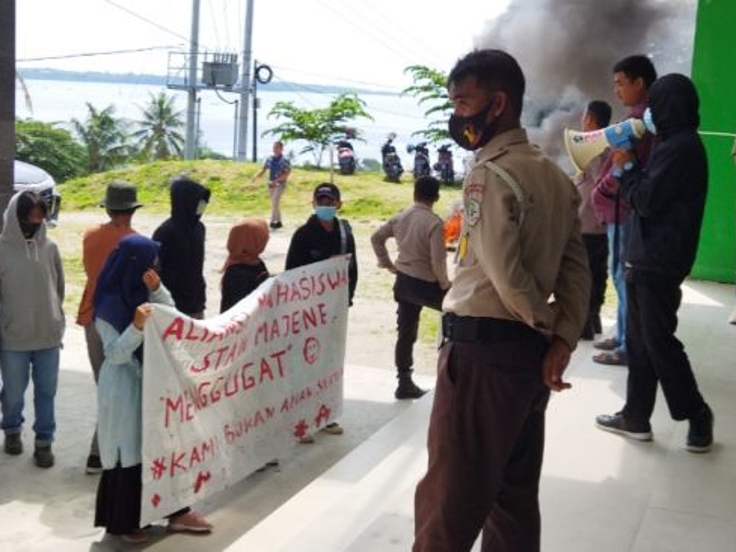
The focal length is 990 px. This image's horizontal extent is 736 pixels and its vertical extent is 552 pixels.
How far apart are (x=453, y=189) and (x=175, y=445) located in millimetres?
20520

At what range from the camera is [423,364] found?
29.1 feet

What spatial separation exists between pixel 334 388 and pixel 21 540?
206 cm

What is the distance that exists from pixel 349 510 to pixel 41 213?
243cm

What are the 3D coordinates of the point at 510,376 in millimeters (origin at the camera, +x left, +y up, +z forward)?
(-386, -272, 2663)

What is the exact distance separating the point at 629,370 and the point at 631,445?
344 millimetres

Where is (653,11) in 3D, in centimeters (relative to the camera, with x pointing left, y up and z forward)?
(-384, 356, 1314)

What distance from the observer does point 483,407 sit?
2657 mm

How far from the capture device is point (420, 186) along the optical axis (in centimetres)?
646

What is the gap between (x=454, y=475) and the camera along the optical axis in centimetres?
269

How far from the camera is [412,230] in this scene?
251 inches

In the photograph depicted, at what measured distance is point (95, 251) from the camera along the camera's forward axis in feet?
17.2

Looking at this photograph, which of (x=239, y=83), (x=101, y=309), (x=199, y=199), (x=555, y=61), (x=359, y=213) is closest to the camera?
(x=101, y=309)

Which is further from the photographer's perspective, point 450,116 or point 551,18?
point 551,18

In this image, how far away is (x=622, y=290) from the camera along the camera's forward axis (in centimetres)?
581

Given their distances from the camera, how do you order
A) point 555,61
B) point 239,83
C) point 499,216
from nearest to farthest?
1. point 499,216
2. point 555,61
3. point 239,83

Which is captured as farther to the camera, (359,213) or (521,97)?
(359,213)

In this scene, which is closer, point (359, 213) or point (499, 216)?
point (499, 216)

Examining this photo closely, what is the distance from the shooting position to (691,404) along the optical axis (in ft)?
14.0

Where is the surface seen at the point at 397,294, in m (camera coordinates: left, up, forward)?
(-0.20, -0.12, 6.54)

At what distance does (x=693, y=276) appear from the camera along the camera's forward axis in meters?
8.80

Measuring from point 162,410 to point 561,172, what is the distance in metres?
2.39

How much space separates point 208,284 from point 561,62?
19.3ft
